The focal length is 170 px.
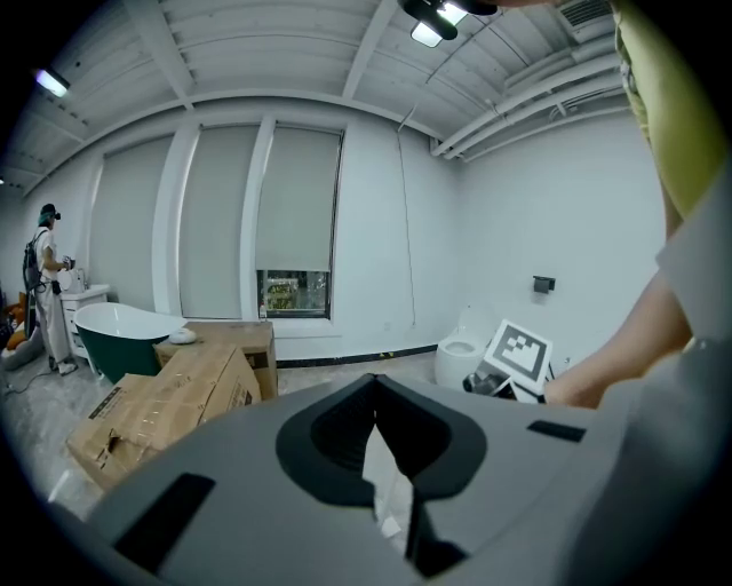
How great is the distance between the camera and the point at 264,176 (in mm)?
1337

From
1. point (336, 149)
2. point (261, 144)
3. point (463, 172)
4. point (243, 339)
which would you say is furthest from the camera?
point (463, 172)

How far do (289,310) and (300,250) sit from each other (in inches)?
26.06

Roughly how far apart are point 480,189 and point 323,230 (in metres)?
1.89

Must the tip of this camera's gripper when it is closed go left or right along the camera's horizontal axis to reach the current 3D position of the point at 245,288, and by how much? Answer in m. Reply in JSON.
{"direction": "left", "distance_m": 1.096}

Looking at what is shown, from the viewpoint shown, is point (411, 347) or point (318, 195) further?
point (411, 347)

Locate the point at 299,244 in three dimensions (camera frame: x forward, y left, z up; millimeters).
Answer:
(1559, 673, 459)

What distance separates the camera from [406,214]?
1774mm

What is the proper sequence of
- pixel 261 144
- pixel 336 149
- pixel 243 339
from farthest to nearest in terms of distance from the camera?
pixel 336 149 > pixel 261 144 > pixel 243 339

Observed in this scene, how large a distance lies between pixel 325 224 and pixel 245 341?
1.24 m

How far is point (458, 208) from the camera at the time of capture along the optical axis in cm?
200.5

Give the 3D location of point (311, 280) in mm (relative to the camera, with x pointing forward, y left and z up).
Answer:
(1787, 615, 119)

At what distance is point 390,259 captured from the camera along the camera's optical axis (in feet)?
5.87

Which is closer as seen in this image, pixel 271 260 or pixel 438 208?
pixel 271 260

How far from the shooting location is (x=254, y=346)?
880 mm

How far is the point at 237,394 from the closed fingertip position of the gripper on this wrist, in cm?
66.0

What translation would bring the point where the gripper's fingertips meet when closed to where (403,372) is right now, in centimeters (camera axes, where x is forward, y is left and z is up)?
(158.4, -34.6, -79.0)

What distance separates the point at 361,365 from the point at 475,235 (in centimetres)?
199.6

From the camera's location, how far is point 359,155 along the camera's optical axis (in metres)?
1.51

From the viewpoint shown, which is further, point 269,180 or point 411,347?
point 411,347

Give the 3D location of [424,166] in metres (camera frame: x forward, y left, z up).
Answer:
(1.761, -0.669, 1.514)

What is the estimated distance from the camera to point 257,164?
1.20 metres

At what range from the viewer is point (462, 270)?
2027mm

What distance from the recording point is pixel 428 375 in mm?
1640

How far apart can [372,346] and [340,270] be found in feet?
2.96

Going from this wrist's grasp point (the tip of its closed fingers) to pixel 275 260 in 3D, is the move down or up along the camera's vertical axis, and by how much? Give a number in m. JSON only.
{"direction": "up", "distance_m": 0.354}

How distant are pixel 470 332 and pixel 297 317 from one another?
179.8cm
